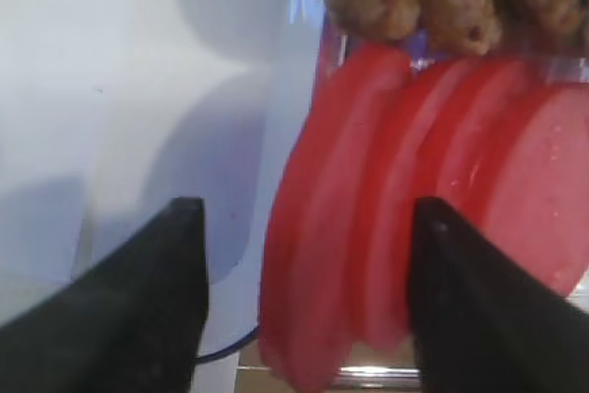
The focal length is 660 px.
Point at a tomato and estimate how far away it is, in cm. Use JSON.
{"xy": [379, 235], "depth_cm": 14.8}
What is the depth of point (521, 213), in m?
0.180
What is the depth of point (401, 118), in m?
0.154
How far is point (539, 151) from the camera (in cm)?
17.6
